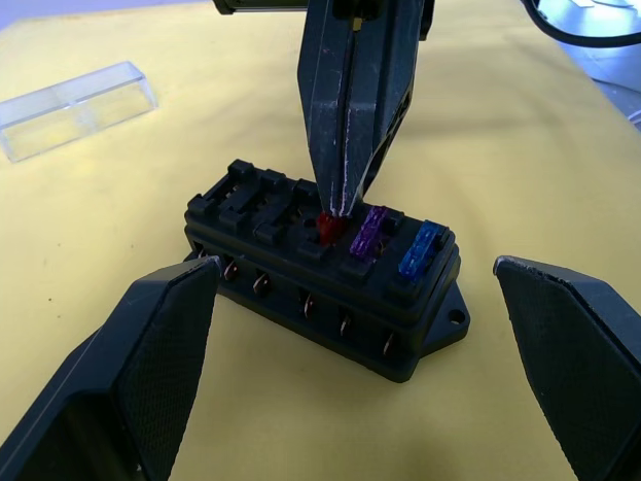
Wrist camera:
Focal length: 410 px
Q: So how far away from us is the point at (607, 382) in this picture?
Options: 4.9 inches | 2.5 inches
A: 2.5 inches
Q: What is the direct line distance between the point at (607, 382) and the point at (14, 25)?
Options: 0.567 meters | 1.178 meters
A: 0.567 meters
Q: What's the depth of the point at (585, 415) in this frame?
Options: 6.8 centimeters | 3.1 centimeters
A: 6.8 centimeters
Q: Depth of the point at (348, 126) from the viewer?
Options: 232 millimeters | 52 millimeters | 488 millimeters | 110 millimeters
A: 110 millimeters
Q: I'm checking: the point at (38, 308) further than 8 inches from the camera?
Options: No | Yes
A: No
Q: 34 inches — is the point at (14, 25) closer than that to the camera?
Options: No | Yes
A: Yes
